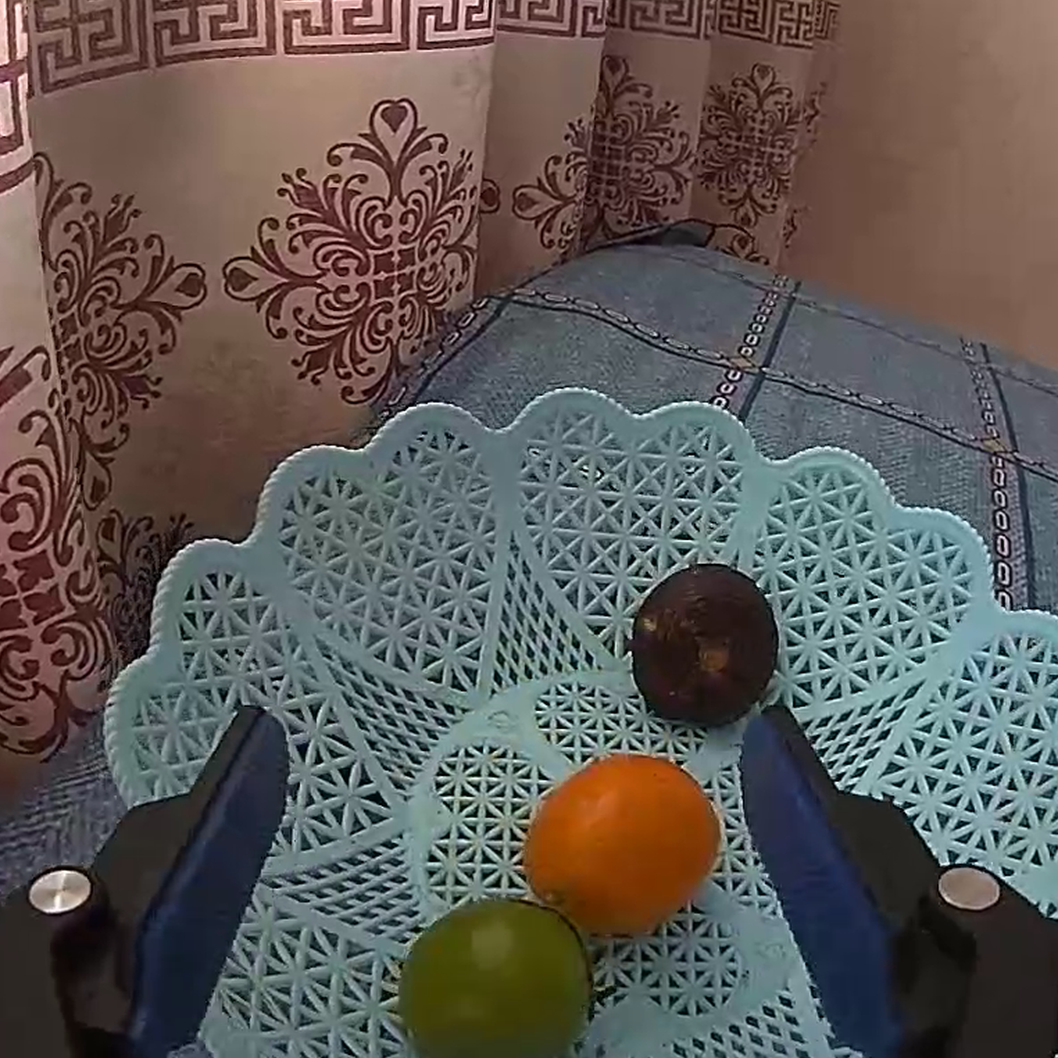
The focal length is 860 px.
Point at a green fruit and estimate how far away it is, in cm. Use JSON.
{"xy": [497, 989], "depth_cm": 13.3}
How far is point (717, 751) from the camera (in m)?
0.216
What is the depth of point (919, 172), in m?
0.951
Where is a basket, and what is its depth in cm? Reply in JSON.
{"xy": [907, 568], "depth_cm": 22.2}
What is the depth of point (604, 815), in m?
0.162
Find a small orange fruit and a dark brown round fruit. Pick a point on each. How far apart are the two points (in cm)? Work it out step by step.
Small orange fruit: pixel (625, 842), depth ≈ 15.9 cm
Dark brown round fruit: pixel (704, 643), depth ≈ 21.4 cm
Offset across the image ≈ 4.1 cm
Depth offset = 21.4 − 15.9 = 5.5 cm
Distance = √(offset across the image² + depth offset²) = √(4.1² + 5.5²) = 6.9 cm
